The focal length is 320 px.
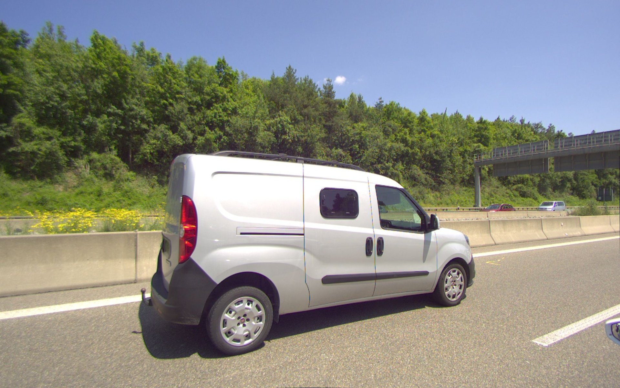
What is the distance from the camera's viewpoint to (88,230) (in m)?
6.37

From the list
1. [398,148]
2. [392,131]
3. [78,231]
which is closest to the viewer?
[78,231]

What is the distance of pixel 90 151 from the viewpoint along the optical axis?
29.8 metres

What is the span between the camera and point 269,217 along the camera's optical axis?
3.15m

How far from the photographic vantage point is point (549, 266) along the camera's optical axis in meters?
7.25

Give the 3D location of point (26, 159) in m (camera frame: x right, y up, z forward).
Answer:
(-23.83, 2.98, 26.51)

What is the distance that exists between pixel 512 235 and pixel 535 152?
36419 mm

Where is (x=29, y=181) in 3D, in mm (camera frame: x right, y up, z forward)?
(-23435, 1213, 26346)

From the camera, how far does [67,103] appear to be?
101 feet

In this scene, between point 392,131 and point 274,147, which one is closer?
point 274,147

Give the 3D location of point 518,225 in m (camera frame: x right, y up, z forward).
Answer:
(7.70, -1.03, 11.88)

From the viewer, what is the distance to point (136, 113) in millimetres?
31437

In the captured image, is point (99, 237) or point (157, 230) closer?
point (157, 230)

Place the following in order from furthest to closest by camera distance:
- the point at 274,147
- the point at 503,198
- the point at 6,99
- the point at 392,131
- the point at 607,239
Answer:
the point at 503,198 → the point at 392,131 → the point at 274,147 → the point at 6,99 → the point at 607,239

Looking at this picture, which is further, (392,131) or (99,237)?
(392,131)

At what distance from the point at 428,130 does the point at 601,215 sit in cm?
4351

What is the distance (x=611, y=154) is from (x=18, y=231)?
160 ft

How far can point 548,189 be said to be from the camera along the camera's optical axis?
215 ft

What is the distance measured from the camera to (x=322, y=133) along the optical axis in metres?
42.8

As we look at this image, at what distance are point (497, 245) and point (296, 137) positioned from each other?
35404 mm

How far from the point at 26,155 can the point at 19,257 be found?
96.7ft

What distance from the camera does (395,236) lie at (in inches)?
155

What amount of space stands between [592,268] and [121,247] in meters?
9.60
